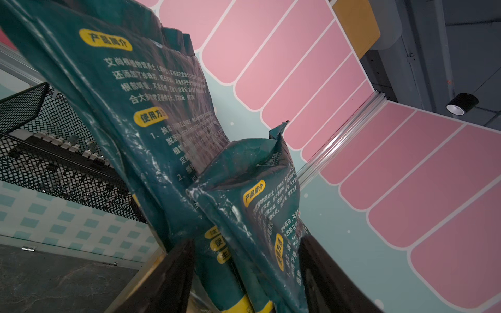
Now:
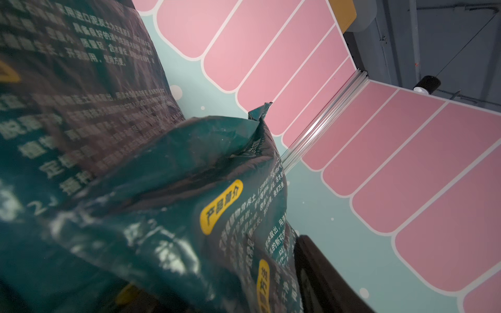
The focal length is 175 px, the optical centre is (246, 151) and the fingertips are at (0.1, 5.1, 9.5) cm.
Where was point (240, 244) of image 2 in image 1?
[264, 221]
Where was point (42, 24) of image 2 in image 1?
[168, 85]
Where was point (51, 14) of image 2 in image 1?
[169, 78]
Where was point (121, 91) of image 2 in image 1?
[193, 116]
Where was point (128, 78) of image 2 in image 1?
[195, 107]
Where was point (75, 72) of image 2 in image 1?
[178, 108]
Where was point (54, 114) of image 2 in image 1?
[178, 133]
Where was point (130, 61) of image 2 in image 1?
[196, 96]
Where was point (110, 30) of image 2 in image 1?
[188, 78]
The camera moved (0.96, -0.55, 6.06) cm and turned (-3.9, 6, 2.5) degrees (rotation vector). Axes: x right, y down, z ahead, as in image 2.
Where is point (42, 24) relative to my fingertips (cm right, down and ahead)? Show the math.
Match in image 1: (168, 85)
Lens distortion: small
Corrected for the turn = (168, 85) rotated by (3.9, -6, -2.5) degrees = (139, 71)
Parallax in x = 139 - 42 = 97 px
Pixels from centre = 139 - 246 = -107 px
Depth = (focal length * move right - pixels from centre * move ahead) / parallax = (175 * 0.96 - (-107) * 6.06) / 97 = (168 - (-648.42)) / 97 = 816.42 / 97 = 8.4 cm
Right of the camera: about -9.9 cm
Down from the camera: about -5.7 cm
From the fingertips = (right, down, depth) - fingertips = (-9.9, -5.7, 8.4) - (0.1, 5.1, 9.5) = (-10.0, -10.8, -1.1) cm
Between the fingers? no
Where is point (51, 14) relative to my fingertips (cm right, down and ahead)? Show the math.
Match in image 1: (169, 78)
Lens distortion: small
Corrected for the turn = (169, 78) rotated by (3.9, -6, -2.5) degrees = (139, 63)
Parallax in x = 139 - 51 = 88 px
Pixels from centre = 139 - 246 = -107 px
Depth = (focal length * move right - pixels from centre * move ahead) / parallax = (175 * 0.96 - (-107) * 6.06) / 88 = (168 - (-648.42)) / 88 = 816.42 / 88 = 9.3 cm
Right of the camera: about -10.4 cm
Down from the camera: about -6.8 cm
From the fingertips = (right, down, depth) - fingertips = (-10.4, -6.8, 9.3) - (0.1, 5.1, 9.5) = (-10.5, -11.9, -0.2) cm
Between the fingers? no
